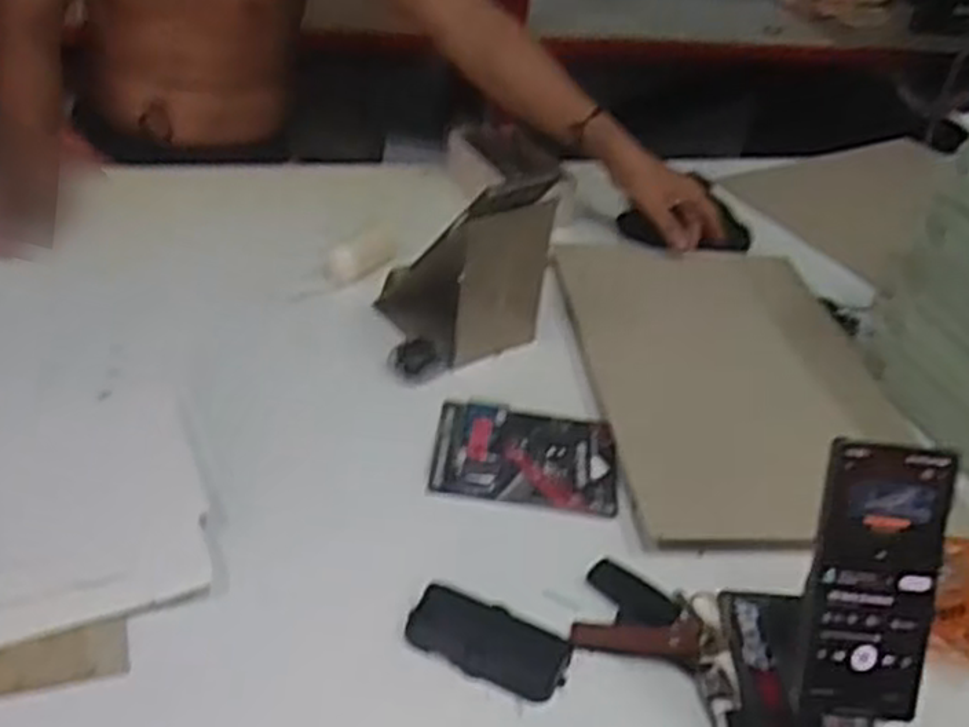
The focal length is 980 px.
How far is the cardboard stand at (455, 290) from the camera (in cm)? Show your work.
Edges: (486, 187), (486, 357)
True size ≈ 15.3 cm
Apparent size = 357 - 187 = 170 px
Depth = focal length · true size / apparent size = 980 · 15.3 / 170 = 88.2 cm
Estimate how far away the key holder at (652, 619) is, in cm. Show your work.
Edges: (571, 625), (733, 686)
True size ≈ 12.0 cm
Apparent size = √((733 - 571)² + (686 - 625)²) = 173 px
Depth = focal length · true size / apparent size = 980 · 12.0 / 173 = 68.0 cm
